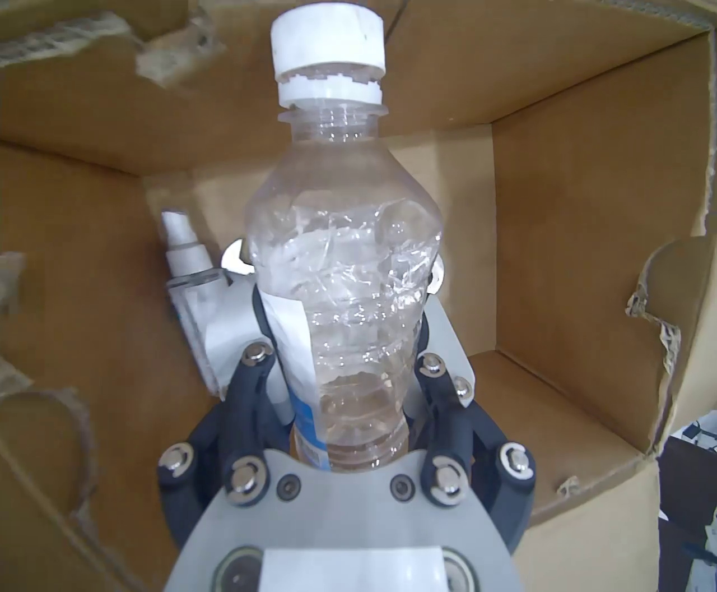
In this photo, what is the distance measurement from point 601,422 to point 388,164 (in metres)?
0.251

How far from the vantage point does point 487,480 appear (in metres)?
0.066

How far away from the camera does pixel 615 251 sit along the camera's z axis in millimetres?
159

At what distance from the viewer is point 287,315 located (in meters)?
0.082

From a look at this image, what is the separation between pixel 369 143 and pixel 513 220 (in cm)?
20.8

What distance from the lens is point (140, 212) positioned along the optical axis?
184 mm

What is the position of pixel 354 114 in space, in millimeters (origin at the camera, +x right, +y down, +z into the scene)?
(2, -50, 72)

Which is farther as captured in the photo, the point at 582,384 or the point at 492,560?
the point at 582,384

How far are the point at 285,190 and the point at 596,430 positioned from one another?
26.6cm

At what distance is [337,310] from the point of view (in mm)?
79

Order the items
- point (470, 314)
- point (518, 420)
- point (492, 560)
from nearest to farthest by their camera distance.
point (492, 560)
point (518, 420)
point (470, 314)

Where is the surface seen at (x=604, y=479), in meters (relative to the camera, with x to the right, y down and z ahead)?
(0.166, 0.118, 0.156)

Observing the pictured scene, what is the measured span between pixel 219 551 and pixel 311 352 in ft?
0.167

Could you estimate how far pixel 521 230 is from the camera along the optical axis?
0.736 ft

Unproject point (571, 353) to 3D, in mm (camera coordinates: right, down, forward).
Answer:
(177, 44, 204)

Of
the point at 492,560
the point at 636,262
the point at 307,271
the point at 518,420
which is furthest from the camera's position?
the point at 518,420

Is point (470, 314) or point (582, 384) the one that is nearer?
point (582, 384)

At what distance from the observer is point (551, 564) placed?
14.3cm

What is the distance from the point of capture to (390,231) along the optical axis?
0.248 feet

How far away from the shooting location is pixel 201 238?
20.4cm

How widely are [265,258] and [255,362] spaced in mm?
34

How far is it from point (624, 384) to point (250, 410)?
23.7 centimetres

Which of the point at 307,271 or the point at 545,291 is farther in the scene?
the point at 545,291
